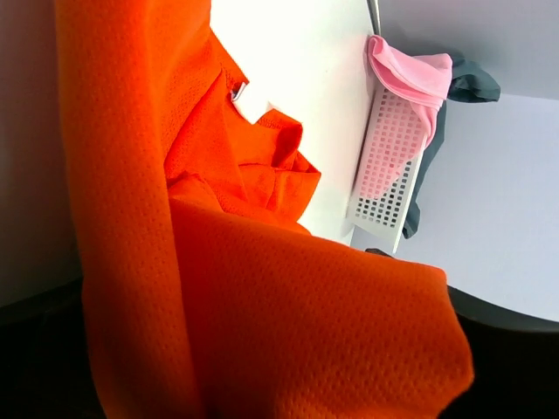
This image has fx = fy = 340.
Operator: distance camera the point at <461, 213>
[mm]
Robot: 817 mm.
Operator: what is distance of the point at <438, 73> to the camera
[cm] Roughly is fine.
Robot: 51 cm.
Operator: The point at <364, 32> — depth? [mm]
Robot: 424 mm.
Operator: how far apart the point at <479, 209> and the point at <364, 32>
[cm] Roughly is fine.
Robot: 57 cm.
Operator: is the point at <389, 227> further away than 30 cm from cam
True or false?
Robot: True.
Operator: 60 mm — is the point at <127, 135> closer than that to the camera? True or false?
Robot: False.
